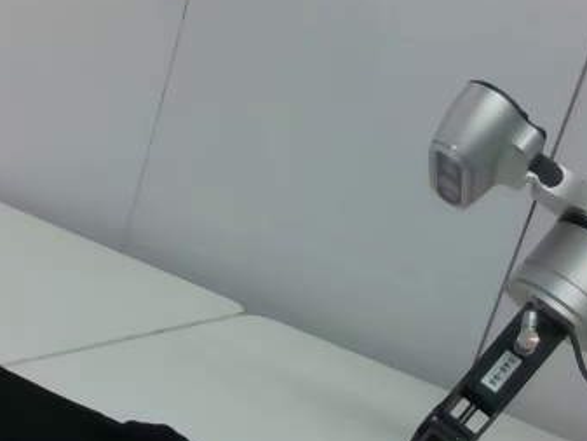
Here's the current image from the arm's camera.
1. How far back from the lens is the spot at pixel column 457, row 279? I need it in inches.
38 in
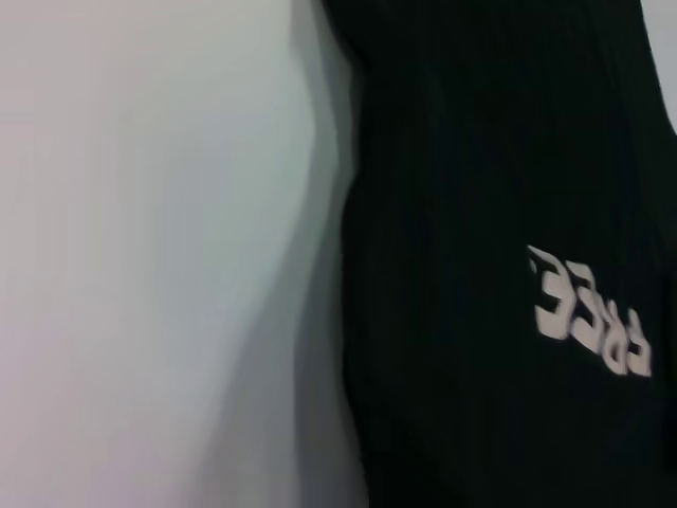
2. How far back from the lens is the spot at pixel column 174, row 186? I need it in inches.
8 in
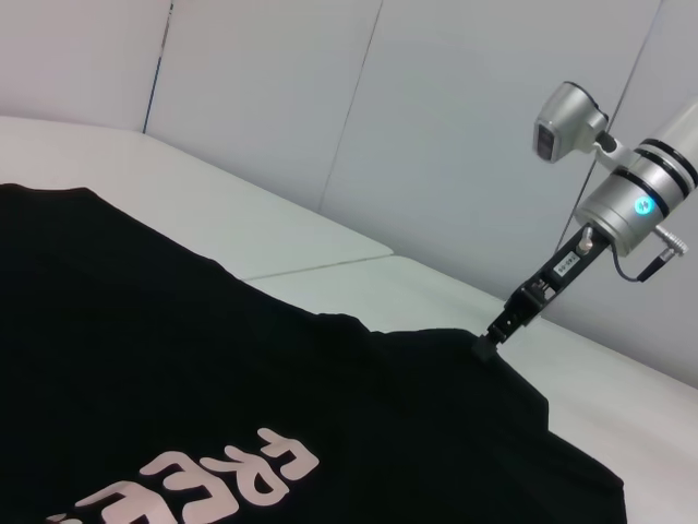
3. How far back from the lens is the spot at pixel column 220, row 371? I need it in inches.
19 in
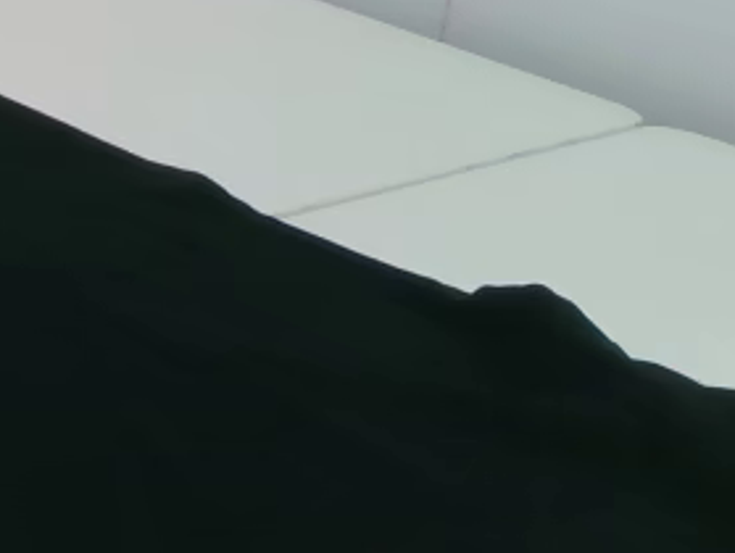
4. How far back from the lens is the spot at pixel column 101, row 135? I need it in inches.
28 in
